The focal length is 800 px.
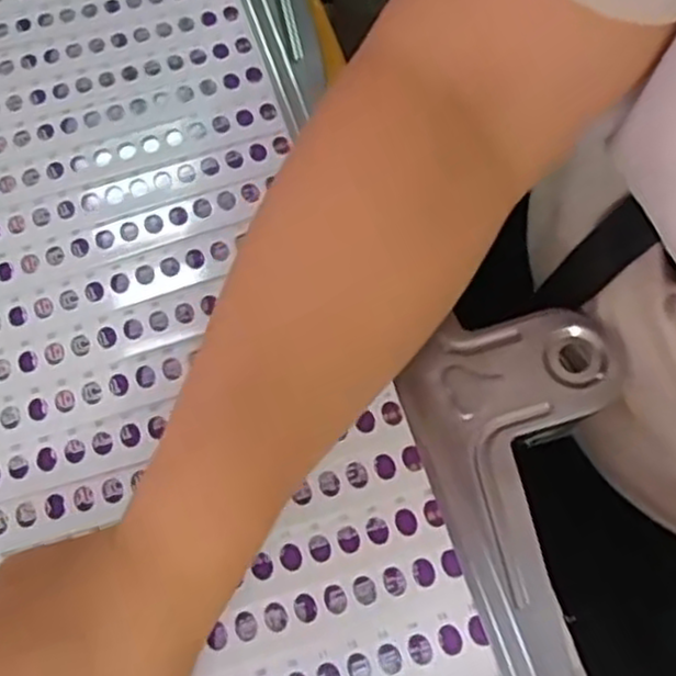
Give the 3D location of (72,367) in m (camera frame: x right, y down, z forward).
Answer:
(-0.131, 0.014, 0.386)

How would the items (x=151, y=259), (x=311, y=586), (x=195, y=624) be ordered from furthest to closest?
(x=151, y=259) > (x=311, y=586) > (x=195, y=624)

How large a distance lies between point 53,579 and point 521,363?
231 mm

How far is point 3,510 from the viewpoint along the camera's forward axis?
14.13 inches

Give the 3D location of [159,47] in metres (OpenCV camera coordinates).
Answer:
(-0.104, -0.168, 0.455)

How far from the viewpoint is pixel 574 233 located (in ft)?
1.422

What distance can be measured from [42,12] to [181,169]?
13.9cm

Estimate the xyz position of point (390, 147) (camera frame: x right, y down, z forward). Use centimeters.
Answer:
(1.8, -6.8, 28.7)

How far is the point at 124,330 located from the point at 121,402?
37 mm

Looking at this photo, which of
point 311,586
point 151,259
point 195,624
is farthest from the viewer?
point 151,259

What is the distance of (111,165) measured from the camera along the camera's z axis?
432mm

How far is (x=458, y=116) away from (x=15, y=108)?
0.273m

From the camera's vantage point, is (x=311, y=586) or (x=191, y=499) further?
(x=311, y=586)

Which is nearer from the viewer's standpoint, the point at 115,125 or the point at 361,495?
the point at 361,495

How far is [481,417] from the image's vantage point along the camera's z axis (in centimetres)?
38.1

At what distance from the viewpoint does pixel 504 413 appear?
1.253ft

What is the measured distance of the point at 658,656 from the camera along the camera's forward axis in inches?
18.41

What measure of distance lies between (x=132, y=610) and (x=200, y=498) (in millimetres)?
47

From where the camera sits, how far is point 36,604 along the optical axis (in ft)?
0.935

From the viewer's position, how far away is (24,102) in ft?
1.440

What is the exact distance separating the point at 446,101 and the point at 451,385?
0.147 m

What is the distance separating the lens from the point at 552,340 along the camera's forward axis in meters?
0.397

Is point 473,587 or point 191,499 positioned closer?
point 191,499
